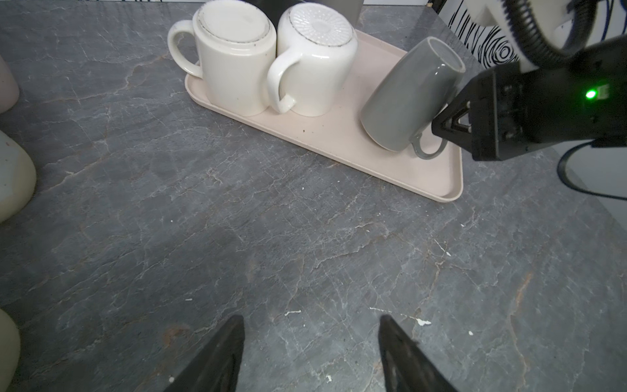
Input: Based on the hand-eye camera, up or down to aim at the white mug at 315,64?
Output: I'd say up.
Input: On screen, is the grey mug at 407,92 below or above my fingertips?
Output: The grey mug at 407,92 appears above the fingertips in the image.
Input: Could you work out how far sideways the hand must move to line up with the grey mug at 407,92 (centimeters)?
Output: 11.1 cm right, roughly.
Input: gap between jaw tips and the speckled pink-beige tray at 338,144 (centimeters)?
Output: Looks like 23.5 cm.
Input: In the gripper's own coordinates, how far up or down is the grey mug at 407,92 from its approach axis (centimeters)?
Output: It's 7.8 cm up.
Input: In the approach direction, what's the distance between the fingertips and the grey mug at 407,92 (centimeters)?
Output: 20.8 cm or so.
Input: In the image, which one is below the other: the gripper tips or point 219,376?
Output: In the image, point 219,376 is below the gripper tips.
